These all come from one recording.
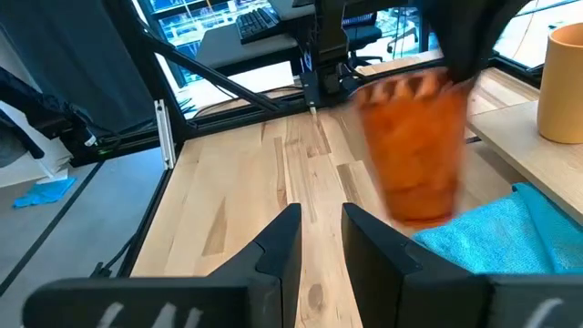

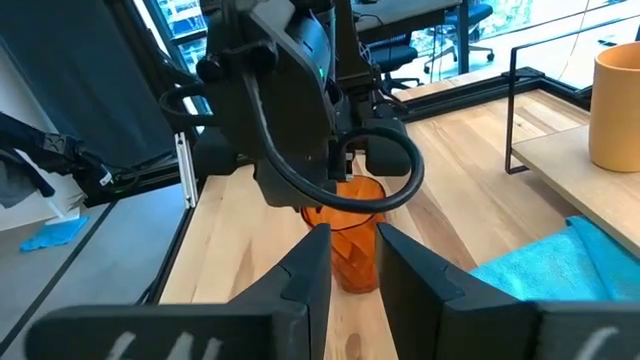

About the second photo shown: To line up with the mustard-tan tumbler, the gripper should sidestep right.
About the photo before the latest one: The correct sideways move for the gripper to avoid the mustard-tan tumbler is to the left.
